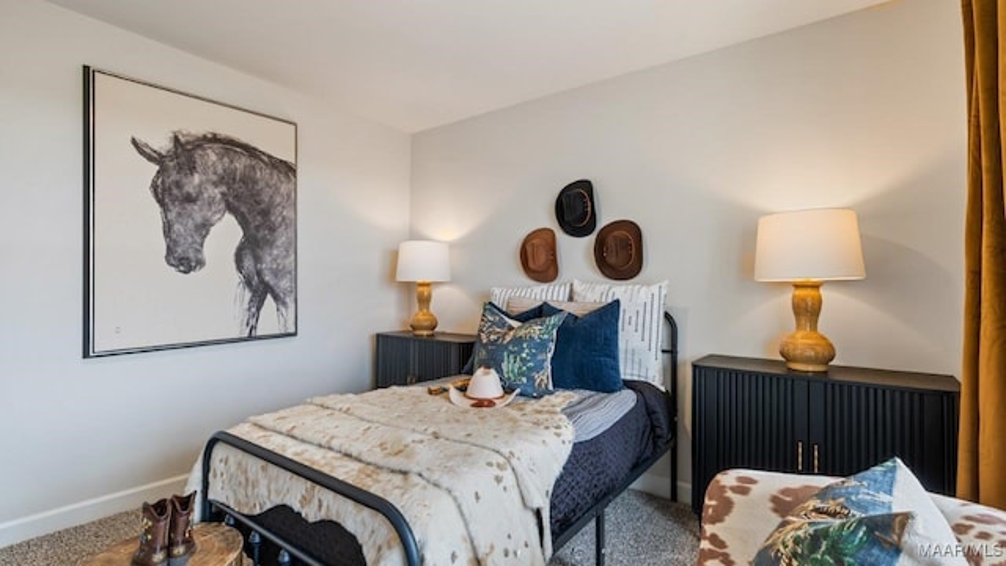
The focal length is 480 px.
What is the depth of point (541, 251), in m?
3.305
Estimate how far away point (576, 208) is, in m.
3.117
